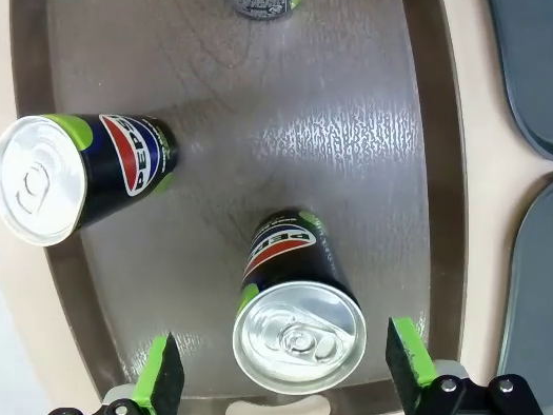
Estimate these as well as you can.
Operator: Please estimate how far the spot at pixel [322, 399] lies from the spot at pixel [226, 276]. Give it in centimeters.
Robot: About 13.2 centimeters.
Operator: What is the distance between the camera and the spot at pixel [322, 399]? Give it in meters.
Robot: About 0.282 meters.
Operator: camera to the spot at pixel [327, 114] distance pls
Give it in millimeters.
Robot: About 236 millimeters.
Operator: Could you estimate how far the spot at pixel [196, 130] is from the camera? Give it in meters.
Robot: About 0.240 meters.
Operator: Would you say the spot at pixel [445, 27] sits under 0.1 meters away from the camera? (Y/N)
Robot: N.
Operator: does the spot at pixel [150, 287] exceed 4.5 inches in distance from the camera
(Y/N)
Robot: Y.
